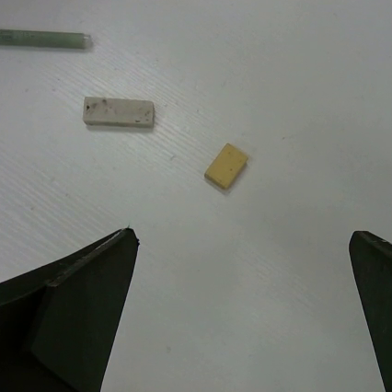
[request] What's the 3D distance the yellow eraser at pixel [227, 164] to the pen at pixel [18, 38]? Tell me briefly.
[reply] Around 0.199 meters, point to point.
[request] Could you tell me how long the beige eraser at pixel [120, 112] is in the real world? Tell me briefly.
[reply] Around 0.054 meters, longest side.
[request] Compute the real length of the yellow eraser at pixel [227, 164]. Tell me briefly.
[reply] I make the yellow eraser at pixel [227, 164] about 0.034 meters.
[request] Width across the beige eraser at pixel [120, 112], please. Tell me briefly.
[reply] Approximately 0.022 meters.
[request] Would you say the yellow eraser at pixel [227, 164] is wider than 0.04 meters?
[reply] no
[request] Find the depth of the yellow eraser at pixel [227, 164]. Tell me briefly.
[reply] 0.292 meters.
